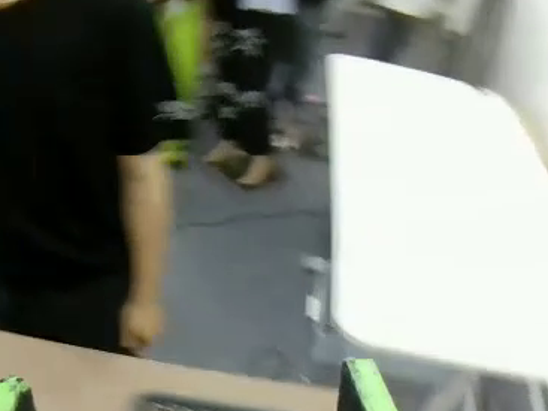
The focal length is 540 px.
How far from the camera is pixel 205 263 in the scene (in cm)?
214.7

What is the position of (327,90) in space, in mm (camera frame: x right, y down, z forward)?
(351, -732, 3407)

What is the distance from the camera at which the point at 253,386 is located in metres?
0.702

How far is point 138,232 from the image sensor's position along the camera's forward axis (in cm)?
84.5

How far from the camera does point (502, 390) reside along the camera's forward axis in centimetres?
187.9

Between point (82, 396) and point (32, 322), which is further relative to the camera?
point (32, 322)

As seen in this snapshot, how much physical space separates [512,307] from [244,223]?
158.6cm

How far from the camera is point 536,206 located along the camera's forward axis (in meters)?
1.186

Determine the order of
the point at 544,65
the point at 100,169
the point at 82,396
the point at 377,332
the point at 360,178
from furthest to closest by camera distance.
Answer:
1. the point at 544,65
2. the point at 360,178
3. the point at 377,332
4. the point at 100,169
5. the point at 82,396

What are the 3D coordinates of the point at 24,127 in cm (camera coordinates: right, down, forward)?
(-33.4, -11.2, 67.9)

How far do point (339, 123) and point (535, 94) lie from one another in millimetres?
1560

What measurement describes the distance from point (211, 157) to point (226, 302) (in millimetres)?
932

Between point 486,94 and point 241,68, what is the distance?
1.118 m

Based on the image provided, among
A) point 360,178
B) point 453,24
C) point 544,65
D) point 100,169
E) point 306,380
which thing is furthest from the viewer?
point 453,24

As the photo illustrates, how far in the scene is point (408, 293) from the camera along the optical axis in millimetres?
906

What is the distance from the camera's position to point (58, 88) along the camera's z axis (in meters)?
0.661

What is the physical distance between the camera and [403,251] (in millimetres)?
992

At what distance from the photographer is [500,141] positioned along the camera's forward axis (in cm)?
141.6

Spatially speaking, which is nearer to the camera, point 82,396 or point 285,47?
point 82,396

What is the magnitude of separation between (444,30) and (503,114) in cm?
146.4

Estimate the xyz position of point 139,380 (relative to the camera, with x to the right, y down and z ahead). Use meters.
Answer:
(-0.176, 0.232, 0.679)

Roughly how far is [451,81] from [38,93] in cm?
139.0

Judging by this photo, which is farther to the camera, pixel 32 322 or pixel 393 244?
pixel 393 244
